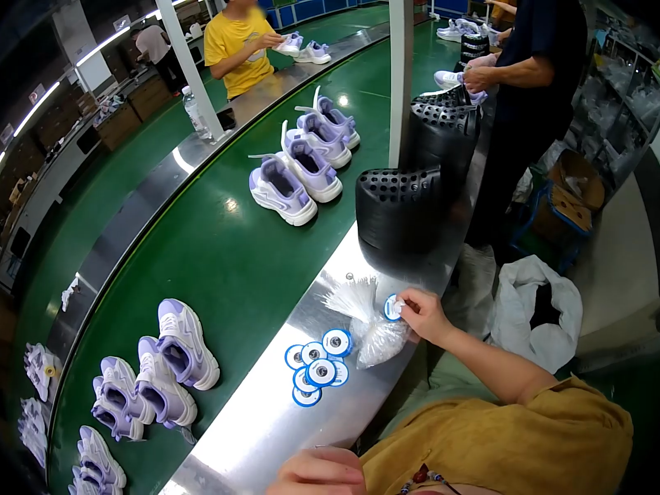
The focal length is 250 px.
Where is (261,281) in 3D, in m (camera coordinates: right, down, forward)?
(-0.148, 0.073, 0.528)

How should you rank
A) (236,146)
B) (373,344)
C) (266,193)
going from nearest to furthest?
(373,344)
(266,193)
(236,146)

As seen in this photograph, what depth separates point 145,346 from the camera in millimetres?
438

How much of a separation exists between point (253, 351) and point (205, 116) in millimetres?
755

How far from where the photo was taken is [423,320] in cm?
37.3

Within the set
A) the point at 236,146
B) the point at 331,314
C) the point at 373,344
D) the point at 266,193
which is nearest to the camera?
the point at 373,344

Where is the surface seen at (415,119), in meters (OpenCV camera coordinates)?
(0.163, -0.241, 0.417)

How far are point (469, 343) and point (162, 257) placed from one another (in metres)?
0.765

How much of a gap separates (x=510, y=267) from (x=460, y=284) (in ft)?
0.933

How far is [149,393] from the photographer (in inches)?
14.22

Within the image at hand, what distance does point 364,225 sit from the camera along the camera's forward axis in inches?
19.25

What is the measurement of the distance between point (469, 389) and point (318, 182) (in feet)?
1.836

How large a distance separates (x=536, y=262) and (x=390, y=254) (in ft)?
2.938

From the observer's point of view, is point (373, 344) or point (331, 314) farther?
point (331, 314)

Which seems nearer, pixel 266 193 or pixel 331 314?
pixel 331 314

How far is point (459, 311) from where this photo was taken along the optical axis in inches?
35.94

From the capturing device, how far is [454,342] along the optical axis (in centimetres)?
36.3

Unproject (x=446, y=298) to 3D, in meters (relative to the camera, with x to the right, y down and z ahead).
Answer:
(0.487, 0.217, 0.969)

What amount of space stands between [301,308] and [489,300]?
3.006 feet

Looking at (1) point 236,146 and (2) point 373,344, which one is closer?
(2) point 373,344

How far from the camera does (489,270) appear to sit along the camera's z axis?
92.6 cm

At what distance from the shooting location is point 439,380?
48.8cm

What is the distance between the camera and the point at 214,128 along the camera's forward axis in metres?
0.762
